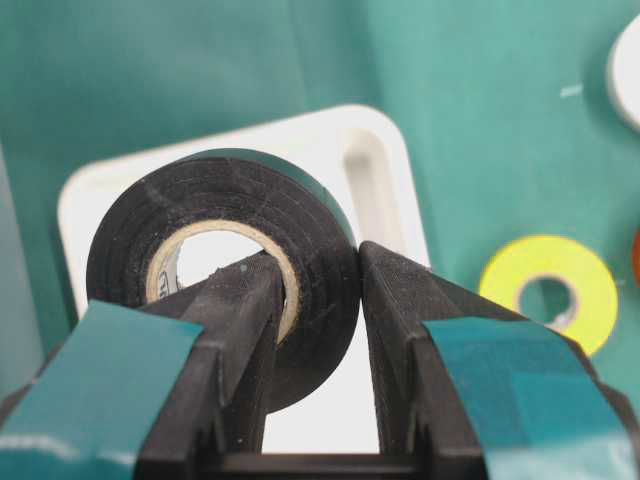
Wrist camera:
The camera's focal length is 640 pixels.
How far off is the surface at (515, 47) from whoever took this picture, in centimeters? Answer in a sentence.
The surface at (515, 47) appears at a camera distance of 37.2 centimeters.

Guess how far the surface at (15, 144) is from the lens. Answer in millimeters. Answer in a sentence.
The surface at (15, 144) has a depth from the camera of 449 millimeters.

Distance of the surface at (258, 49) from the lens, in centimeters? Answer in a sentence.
The z-distance from the camera to the surface at (258, 49) is 41.2 centimeters.

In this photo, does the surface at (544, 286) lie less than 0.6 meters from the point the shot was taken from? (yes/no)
yes

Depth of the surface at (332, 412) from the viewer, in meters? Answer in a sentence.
The camera is separated from the surface at (332, 412) by 0.411 meters.

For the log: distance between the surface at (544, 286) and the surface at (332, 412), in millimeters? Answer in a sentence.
The surface at (544, 286) and the surface at (332, 412) sit about 154 millimeters from each other.

